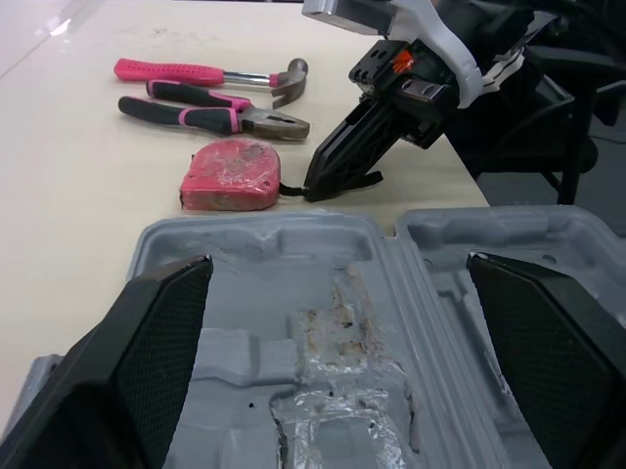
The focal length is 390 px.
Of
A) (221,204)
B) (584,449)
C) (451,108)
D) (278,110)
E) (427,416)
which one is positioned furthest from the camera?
(278,110)

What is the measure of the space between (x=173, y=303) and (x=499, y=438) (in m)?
0.122

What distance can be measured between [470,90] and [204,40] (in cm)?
34.1

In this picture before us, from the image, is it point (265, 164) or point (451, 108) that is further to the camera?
point (265, 164)

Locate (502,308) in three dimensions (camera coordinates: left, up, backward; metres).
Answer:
(-0.042, -0.016, -0.084)

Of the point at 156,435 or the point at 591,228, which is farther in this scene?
the point at 591,228

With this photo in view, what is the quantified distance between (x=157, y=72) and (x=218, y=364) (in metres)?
0.305

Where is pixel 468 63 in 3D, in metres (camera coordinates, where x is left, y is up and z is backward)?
(-0.083, 0.091, -0.200)

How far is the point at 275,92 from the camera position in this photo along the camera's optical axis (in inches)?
13.10

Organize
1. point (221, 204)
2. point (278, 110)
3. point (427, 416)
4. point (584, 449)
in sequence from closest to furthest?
1. point (584, 449)
2. point (427, 416)
3. point (221, 204)
4. point (278, 110)

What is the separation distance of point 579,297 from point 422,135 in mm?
173

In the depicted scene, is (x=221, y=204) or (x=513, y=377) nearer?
(x=513, y=377)

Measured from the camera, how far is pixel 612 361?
0.057 meters

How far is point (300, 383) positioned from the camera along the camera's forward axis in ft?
0.504

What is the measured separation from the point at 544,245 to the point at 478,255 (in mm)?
146

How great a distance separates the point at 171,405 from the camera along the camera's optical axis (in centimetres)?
7.5

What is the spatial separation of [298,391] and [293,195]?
132mm

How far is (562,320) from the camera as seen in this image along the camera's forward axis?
65 mm

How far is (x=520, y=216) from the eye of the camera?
21.5 cm

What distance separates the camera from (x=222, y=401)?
14.7cm

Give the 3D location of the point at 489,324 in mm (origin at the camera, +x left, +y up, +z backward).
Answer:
(-42, -21, -90)

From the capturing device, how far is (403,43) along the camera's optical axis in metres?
0.212

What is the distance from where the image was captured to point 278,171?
24.5cm
